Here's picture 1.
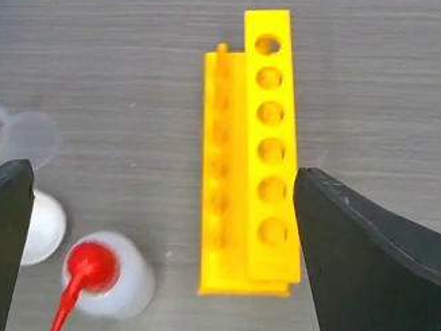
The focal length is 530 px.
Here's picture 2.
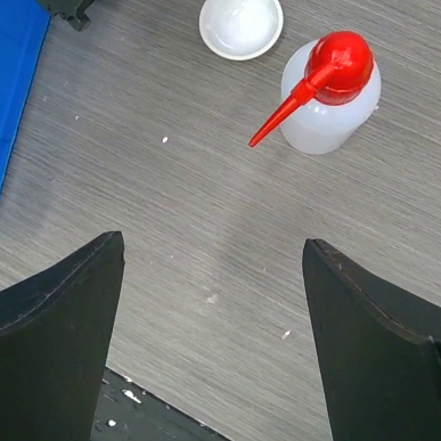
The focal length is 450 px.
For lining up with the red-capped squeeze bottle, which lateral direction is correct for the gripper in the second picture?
Right.
